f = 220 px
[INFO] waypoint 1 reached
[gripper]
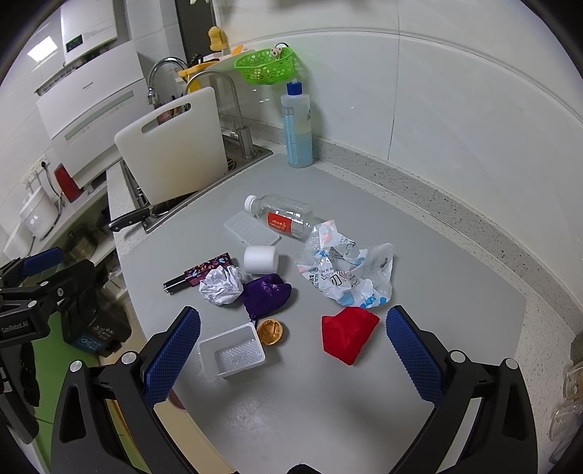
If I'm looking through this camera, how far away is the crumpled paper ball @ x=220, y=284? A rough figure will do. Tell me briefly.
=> Roughly 29 centimetres from the viewpoint.
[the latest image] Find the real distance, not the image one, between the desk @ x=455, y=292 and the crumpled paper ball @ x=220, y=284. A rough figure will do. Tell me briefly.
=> I get 36 centimetres.
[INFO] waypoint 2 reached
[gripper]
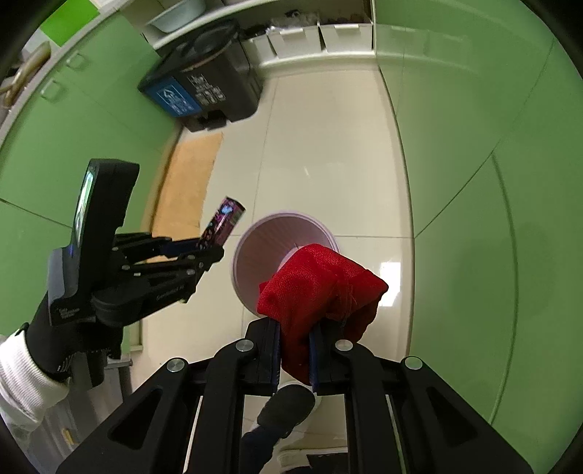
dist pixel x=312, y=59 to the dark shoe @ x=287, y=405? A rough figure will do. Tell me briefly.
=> Best guess: 127 centimetres.
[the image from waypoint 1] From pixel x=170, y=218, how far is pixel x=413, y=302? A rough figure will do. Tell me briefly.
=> Looks like 52 centimetres.
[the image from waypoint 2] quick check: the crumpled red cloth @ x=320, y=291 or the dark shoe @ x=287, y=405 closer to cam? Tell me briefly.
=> That would be the crumpled red cloth.
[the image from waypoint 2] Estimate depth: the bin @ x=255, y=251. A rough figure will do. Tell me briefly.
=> Its depth is about 48 centimetres.
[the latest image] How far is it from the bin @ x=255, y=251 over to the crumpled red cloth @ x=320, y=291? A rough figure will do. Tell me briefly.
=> The distance is about 40 centimetres.
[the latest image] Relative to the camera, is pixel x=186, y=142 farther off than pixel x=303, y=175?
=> Yes.
